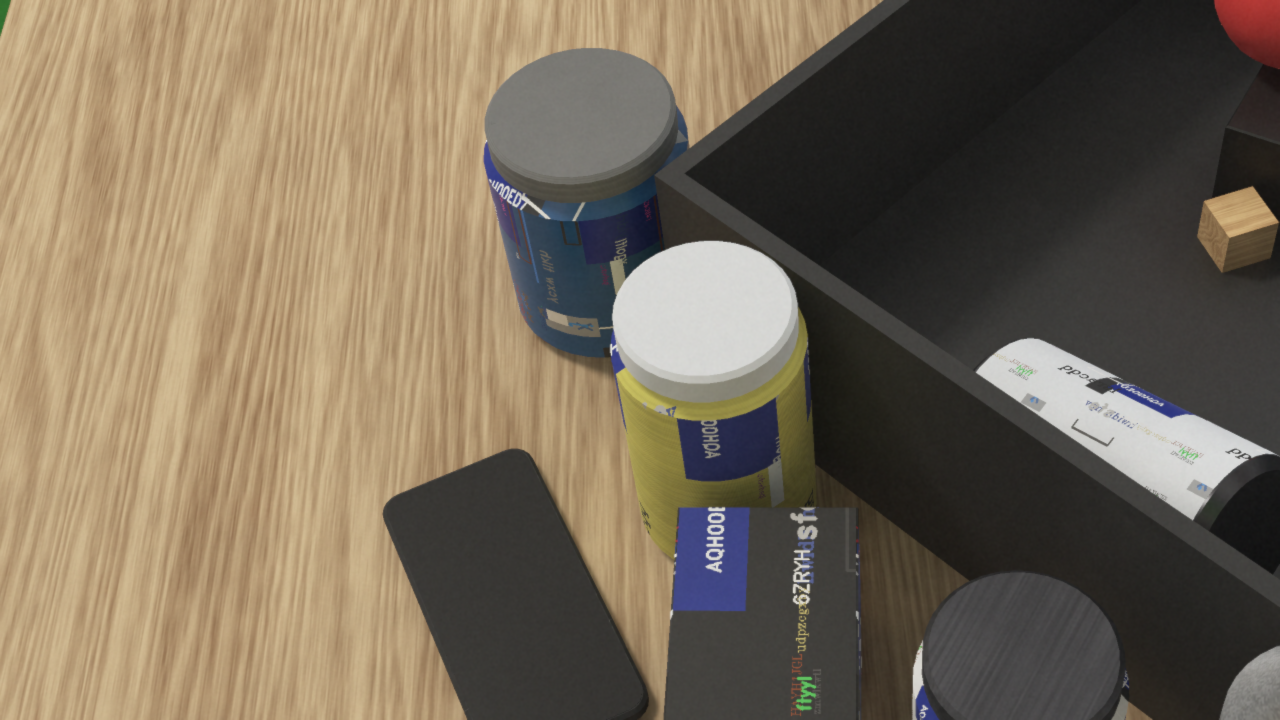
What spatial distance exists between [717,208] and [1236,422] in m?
0.239

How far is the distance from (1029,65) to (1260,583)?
0.364m

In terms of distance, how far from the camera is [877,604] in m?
0.743

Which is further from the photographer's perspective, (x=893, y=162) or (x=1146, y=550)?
(x=893, y=162)

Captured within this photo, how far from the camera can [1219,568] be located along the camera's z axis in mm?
602

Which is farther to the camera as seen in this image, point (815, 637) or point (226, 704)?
point (226, 704)

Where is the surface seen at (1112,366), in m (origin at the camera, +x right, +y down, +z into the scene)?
(0.202, 0.003, 0.799)

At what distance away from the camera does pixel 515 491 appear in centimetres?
78.5

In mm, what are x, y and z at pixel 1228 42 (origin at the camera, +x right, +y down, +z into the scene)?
(288, -155, 912)

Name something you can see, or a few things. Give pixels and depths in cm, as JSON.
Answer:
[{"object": "phone", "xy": [511, 597], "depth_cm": 75.3}, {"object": "jar", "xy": [579, 185], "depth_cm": 74.7}]

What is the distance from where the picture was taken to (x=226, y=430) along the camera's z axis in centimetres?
83.3

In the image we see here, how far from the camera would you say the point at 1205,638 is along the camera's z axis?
635mm

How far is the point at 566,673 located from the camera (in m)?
0.729

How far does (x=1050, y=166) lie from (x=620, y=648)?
1.045ft

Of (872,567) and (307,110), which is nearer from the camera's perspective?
(872,567)

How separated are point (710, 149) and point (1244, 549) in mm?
252

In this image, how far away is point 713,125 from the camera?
0.919 m

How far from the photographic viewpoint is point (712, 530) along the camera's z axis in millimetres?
681
